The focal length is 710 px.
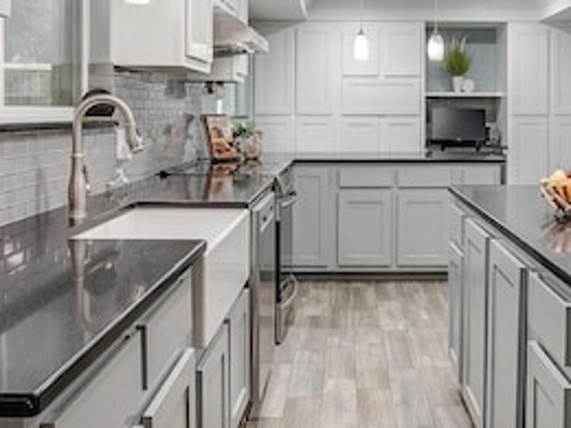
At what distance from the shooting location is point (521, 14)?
713cm

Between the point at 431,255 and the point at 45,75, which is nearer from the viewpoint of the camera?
the point at 45,75

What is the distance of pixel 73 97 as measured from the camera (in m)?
2.95

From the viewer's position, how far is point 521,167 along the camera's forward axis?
24.0 feet

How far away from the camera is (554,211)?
240 cm

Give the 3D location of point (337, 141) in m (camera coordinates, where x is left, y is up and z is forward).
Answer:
(-0.56, 0.78, 7.48)

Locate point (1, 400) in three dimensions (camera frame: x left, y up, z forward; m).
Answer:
(0.34, -0.22, 0.94)

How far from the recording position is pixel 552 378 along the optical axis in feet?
5.58

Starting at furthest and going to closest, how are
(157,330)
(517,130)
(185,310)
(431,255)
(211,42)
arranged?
1. (517,130)
2. (431,255)
3. (211,42)
4. (185,310)
5. (157,330)

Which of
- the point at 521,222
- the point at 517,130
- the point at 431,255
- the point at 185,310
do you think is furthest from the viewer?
the point at 517,130

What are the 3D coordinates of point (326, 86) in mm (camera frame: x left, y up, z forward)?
(-439, 1359, 7395)

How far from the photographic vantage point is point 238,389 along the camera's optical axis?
2776mm

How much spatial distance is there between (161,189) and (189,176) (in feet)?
2.07

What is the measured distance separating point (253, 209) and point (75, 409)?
5.86 feet

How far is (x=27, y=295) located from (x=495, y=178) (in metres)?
4.14

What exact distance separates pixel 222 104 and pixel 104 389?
16.5ft

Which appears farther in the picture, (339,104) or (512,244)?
(339,104)

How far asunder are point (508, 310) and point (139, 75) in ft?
7.43

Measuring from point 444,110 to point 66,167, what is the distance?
554 centimetres

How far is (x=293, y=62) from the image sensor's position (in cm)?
738

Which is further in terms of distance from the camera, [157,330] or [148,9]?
[148,9]

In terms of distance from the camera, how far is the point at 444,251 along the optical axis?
5255 mm

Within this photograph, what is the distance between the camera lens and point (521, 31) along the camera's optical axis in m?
7.15
